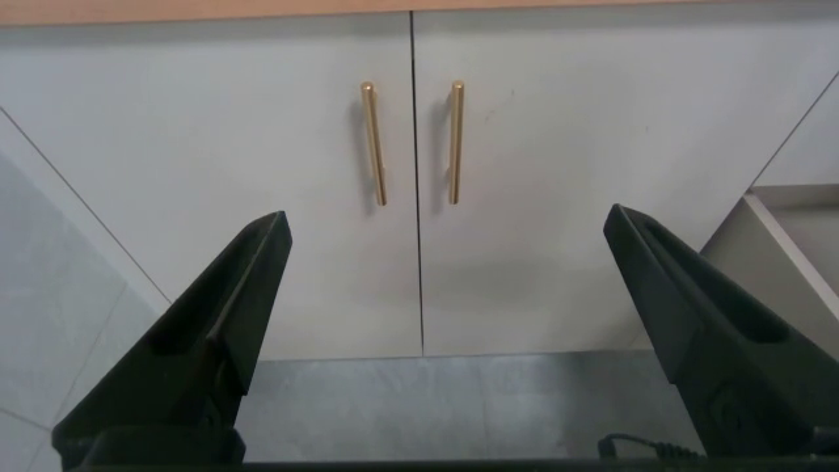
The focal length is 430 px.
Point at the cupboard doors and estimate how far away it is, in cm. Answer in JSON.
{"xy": [262, 171], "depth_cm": 45.0}
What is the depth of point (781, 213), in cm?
53.7
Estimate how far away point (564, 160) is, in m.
0.456
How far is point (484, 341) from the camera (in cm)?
76.8
